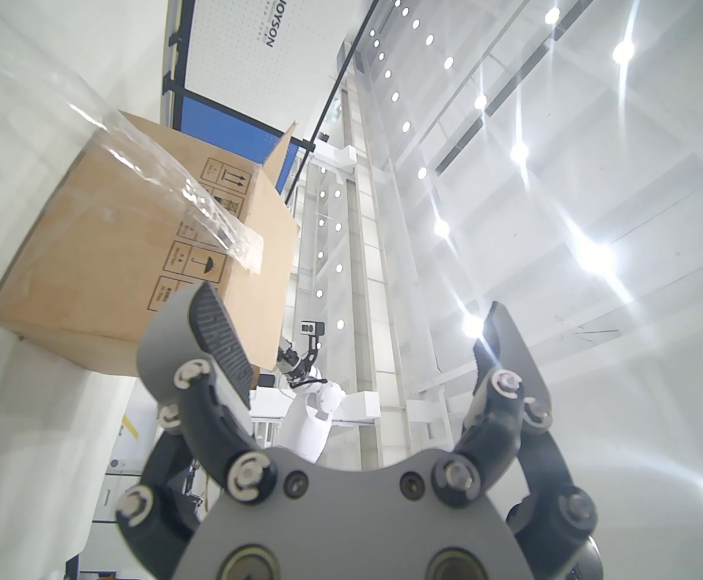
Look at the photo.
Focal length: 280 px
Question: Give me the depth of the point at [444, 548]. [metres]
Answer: 0.06 m

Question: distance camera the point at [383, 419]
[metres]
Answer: 6.95 m

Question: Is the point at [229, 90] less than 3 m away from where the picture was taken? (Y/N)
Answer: Y

